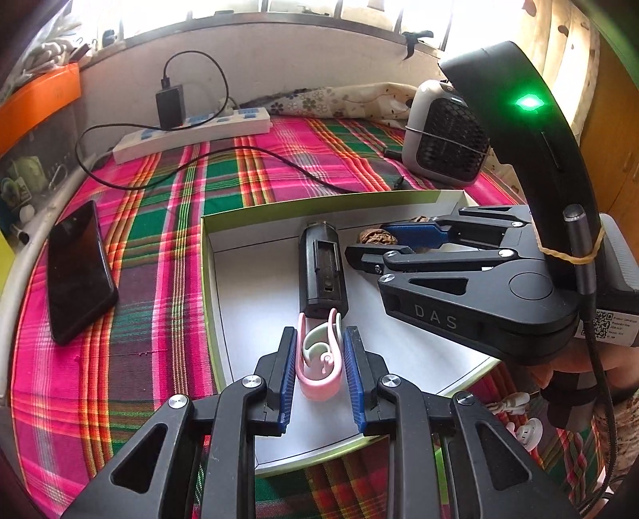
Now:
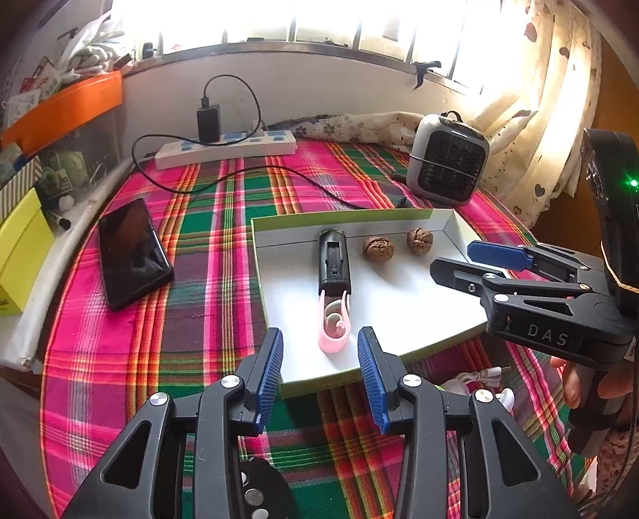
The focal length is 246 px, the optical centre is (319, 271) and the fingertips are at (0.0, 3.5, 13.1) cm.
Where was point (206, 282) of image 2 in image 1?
[153, 304]
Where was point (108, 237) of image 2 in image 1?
[58, 251]
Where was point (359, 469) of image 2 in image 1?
out of view
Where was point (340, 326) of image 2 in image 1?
[326, 361]
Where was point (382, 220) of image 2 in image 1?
[378, 206]
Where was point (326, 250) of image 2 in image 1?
[316, 253]
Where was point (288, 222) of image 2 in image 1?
[257, 216]
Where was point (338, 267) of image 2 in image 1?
[332, 279]
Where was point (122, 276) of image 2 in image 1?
[66, 302]
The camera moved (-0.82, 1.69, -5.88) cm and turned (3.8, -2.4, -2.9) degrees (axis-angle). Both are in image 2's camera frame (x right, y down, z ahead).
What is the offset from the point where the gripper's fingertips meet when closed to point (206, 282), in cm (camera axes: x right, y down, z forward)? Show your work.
Match in image 1: (153, 304)
Lens distortion: too large to triangulate
Depth by eye: about 20.0 cm
Right of the camera: about -9.8 cm
Down from the camera: about 0.9 cm
Offset = (right, down, depth) - fingertips = (-9.8, 0.9, 20.0) - (0.0, 3.5, 13.1) = (-9.8, -2.6, 6.9) cm
Between the fingers? no
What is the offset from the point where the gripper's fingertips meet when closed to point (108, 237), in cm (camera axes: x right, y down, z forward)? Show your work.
Match in image 1: (58, 251)
Lens distortion: too large to triangulate
Depth by eye: about 20.2 cm
Right of the camera: about -24.1 cm
Down from the camera: about -3.9 cm
Offset = (right, down, depth) - fingertips = (-24.1, -3.9, 20.2) - (0.0, 3.5, 13.1) = (-24.1, -7.4, 7.1) cm
Between the fingers? no
